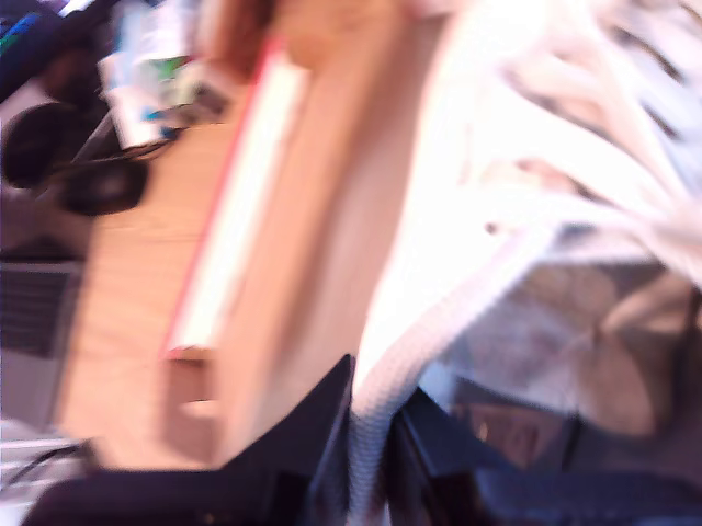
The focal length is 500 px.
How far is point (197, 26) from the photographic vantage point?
0.55 meters

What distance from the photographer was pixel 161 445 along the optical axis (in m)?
0.52

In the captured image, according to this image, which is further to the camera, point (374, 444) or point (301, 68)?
point (301, 68)

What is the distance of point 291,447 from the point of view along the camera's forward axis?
8.5 centimetres

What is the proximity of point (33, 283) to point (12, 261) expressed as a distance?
6.6 centimetres

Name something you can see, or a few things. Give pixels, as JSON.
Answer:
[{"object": "shoe", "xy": [525, 164]}]

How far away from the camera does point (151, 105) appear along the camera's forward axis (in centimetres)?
58.0

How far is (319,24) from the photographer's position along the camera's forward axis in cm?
42.6

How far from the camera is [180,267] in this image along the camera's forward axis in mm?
581

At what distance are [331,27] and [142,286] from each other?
0.38m

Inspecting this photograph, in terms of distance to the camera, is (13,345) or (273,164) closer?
(273,164)

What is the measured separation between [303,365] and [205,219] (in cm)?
29.9

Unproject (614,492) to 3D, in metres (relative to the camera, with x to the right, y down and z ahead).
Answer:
(0.028, 0.025, 0.054)

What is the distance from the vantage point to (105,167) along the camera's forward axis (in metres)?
0.65

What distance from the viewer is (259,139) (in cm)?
49.2

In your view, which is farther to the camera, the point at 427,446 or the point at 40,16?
the point at 40,16

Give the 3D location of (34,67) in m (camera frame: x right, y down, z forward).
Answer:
(-0.422, -0.256, 0.653)

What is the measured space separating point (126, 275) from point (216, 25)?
0.32m
